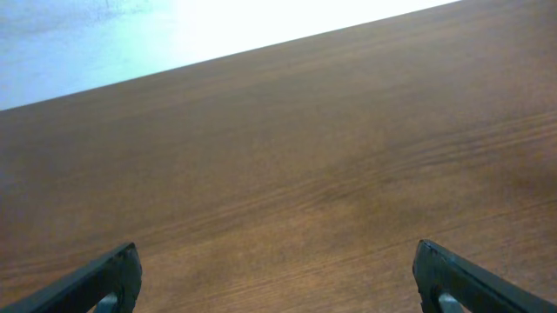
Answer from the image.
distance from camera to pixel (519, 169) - 27.9 centimetres.
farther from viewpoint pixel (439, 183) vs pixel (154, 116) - Pixel (154, 116).
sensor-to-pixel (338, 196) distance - 28.6 centimetres.
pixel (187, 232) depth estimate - 28.1 centimetres.
